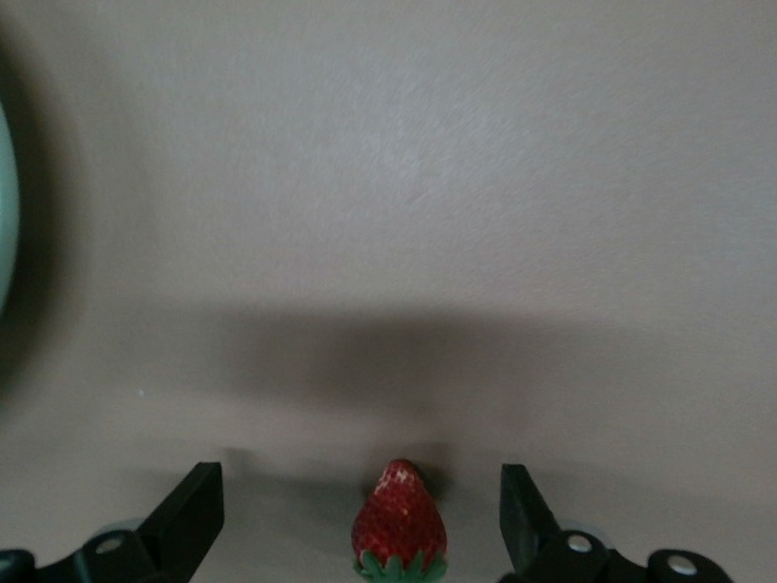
In the camera picture, the vertical way to aim at the pale mint plate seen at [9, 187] is up.
Measured against the claw, the strawberry lies right.
The lateral offset of the pale mint plate from the gripper fingertips is 9.5 centimetres to the left.
